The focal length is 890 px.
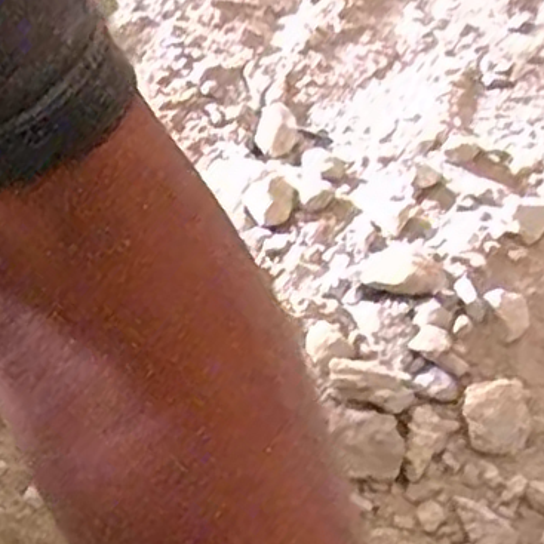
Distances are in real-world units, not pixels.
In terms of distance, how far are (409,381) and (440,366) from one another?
21mm

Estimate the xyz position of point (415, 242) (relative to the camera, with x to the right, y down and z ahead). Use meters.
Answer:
(0.093, -0.019, 0.583)

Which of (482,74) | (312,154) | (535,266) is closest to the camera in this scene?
(535,266)

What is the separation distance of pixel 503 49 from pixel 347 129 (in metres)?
0.159

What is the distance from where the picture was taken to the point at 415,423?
0.518 meters

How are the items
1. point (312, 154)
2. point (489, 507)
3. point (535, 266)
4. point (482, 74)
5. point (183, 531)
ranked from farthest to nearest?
point (482, 74) → point (312, 154) → point (535, 266) → point (489, 507) → point (183, 531)

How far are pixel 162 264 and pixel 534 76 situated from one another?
0.567 meters

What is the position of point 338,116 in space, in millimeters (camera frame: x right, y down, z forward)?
(51, -120, 694)

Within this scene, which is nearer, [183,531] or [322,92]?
[183,531]

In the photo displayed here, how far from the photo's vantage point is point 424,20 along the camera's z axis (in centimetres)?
77.1

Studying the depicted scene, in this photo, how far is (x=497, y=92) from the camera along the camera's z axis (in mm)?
711

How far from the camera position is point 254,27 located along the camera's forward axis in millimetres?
747

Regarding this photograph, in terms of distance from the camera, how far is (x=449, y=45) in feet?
2.430

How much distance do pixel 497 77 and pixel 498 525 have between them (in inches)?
14.88

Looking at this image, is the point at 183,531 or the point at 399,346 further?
the point at 399,346

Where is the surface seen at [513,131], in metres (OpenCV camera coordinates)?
(0.183, -0.107, 0.688)

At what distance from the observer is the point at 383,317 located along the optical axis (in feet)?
1.815

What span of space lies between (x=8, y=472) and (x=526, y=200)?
381mm

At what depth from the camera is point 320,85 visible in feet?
2.320

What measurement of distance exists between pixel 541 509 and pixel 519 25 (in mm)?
432

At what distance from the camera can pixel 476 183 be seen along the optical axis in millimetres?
628

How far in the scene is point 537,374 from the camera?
552mm

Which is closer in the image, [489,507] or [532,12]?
[489,507]
